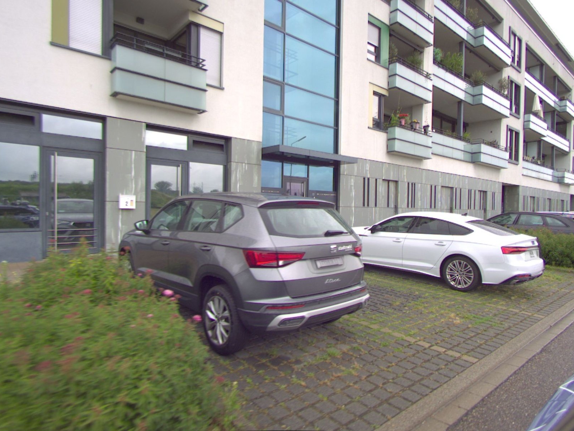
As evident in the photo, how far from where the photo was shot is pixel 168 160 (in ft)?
32.3

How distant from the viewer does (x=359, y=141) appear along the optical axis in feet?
49.0

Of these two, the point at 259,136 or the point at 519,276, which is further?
the point at 259,136

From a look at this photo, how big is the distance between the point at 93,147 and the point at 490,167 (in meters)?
24.3

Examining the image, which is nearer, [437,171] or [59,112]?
[59,112]

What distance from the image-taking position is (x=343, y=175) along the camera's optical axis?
14.3m

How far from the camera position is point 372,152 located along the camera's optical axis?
15493 millimetres

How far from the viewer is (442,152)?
20.2 metres

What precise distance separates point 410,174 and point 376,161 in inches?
114

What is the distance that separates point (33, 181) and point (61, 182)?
1.74 ft

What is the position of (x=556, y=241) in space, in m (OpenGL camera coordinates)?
(7.41, -0.68, -9.85)

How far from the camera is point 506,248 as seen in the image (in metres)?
6.15

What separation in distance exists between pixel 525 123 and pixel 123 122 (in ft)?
102

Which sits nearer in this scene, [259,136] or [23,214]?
[23,214]

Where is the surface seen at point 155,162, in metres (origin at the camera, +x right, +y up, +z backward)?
(-3.54, 1.37, -9.56)

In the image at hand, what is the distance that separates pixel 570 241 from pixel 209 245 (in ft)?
33.5

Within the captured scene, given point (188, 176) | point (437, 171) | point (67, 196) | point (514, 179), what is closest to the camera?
point (67, 196)

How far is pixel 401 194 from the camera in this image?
56.3 ft

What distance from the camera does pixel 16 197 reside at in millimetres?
7653

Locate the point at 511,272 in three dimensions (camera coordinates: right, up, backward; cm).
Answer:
(385, -95, -616)

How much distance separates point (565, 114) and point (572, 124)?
9.89 feet

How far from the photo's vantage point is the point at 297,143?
1294 cm

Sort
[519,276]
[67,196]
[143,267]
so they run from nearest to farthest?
[143,267] → [519,276] → [67,196]
